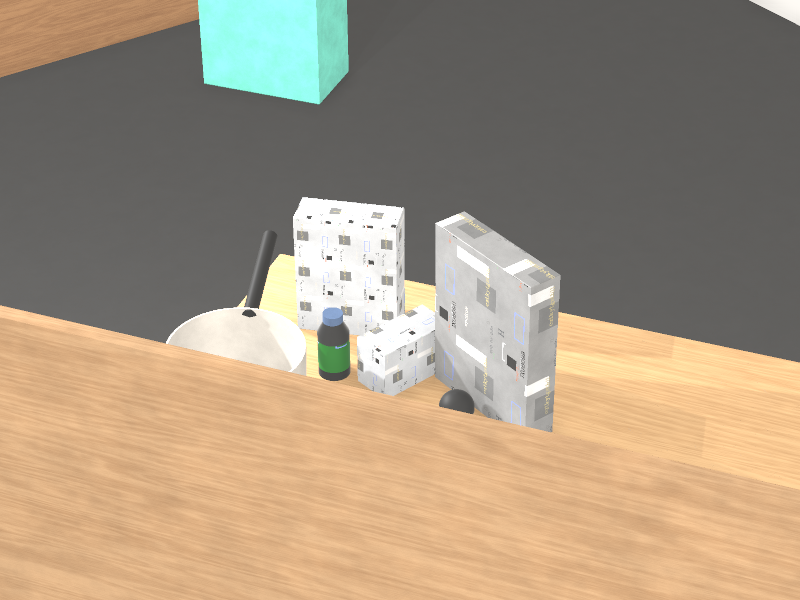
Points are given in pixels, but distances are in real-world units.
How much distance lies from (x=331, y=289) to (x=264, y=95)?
2.69 metres

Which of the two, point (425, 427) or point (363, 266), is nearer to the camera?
point (425, 427)

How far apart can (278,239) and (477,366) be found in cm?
217.4

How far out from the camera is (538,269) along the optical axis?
2.45m

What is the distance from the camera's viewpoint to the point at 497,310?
8.209ft

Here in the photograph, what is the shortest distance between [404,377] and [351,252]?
0.20 meters

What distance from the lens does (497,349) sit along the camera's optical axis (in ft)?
8.32

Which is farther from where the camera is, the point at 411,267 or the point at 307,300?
the point at 411,267

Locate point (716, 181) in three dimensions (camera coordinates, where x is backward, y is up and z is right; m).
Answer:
(-4.940, 0.321, 0.856)

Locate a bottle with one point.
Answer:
(333, 346)

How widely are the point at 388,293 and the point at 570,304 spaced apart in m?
1.78

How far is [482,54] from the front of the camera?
556.9 cm

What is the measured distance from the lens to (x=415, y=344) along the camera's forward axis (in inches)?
104.25

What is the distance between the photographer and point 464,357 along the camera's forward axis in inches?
103.00

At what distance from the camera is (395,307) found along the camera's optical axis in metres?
2.75

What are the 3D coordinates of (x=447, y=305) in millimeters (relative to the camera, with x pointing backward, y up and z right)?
(-2604, -8, 68)

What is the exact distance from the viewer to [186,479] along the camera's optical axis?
6.646 ft

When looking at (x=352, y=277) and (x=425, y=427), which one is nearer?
(x=425, y=427)
